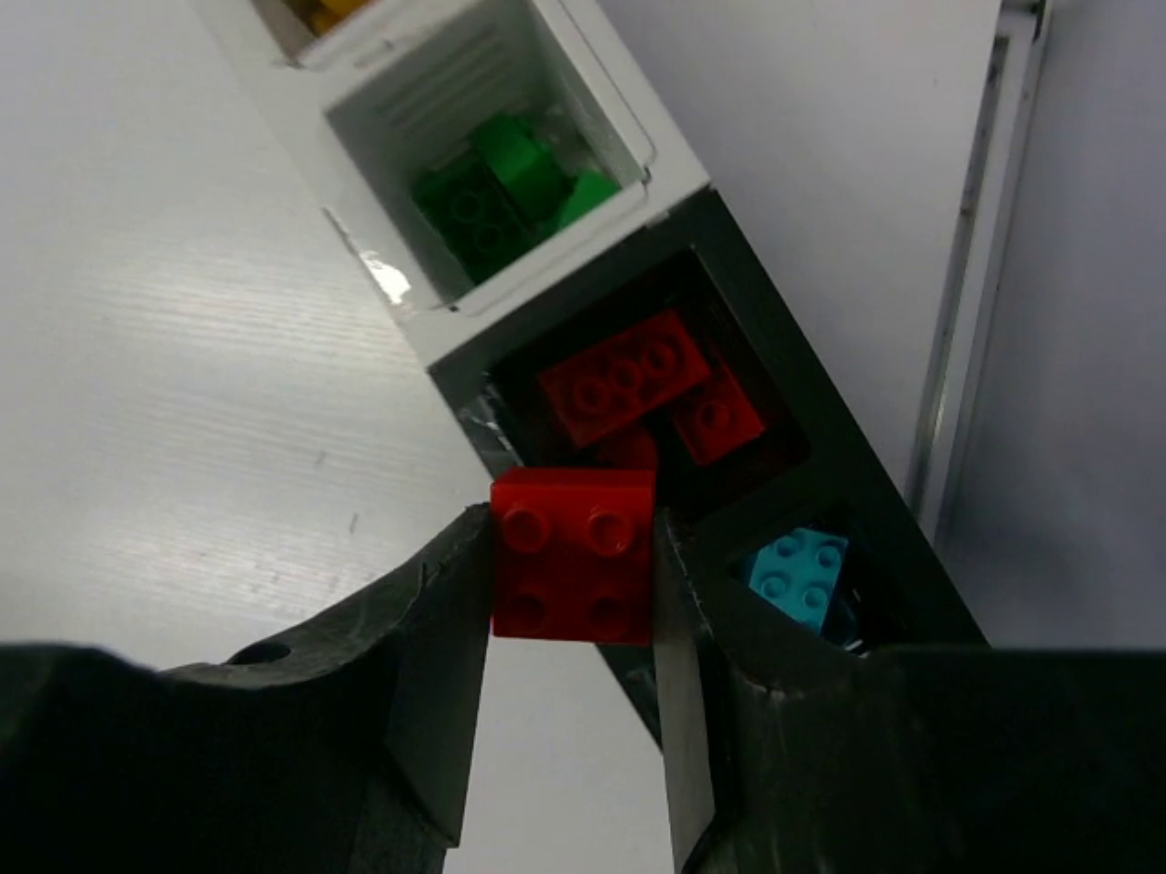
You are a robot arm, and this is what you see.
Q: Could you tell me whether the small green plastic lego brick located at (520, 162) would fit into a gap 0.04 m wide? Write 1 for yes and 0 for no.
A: 1
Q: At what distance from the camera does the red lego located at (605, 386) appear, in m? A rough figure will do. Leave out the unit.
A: 0.27
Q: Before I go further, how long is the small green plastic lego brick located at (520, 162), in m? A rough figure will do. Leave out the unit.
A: 0.04
